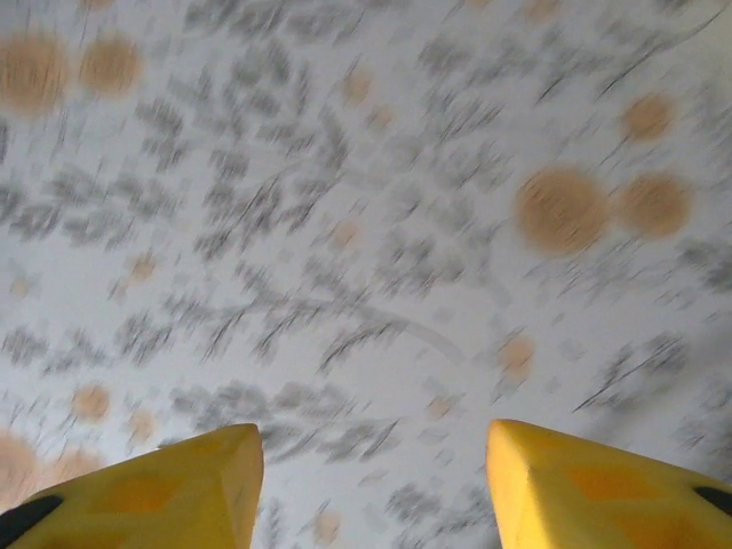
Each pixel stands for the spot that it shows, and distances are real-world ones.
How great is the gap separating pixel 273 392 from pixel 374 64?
0.158 metres

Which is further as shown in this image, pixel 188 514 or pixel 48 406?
pixel 48 406

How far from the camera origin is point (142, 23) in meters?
0.211

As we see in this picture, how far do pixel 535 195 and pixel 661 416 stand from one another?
112 millimetres

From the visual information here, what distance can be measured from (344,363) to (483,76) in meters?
0.144

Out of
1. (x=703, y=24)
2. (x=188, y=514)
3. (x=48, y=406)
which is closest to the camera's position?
(x=188, y=514)

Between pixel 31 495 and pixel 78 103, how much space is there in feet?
0.626

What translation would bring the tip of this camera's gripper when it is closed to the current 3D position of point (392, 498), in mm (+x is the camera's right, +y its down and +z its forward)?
(10, 66, 108)

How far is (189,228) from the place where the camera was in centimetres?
20.9

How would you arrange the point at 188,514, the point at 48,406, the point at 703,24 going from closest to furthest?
the point at 188,514
the point at 703,24
the point at 48,406

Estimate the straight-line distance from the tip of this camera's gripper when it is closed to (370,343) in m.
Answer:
0.110

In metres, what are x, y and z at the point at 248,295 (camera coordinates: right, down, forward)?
(-0.056, 0.010, 0.207)

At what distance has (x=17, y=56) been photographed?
0.707ft

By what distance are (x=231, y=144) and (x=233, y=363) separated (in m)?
0.102

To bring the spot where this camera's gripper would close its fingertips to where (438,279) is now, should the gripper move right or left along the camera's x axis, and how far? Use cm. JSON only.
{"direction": "right", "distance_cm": 3.0}

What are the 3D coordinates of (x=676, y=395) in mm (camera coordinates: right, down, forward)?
(135, 53, 193)

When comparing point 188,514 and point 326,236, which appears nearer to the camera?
point 188,514

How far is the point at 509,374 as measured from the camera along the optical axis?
0.651ft

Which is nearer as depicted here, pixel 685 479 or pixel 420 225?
pixel 685 479

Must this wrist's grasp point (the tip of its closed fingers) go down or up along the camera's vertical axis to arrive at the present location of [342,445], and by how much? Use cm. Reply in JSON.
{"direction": "down", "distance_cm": 4.3}

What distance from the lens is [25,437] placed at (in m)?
0.214

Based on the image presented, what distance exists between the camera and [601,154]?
19.6cm

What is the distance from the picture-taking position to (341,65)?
20.4 cm

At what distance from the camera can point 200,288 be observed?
208mm

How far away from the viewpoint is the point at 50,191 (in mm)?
214

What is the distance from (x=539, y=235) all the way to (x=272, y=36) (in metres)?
0.153

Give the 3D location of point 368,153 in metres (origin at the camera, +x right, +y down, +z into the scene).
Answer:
(0.000, -0.055, 0.203)
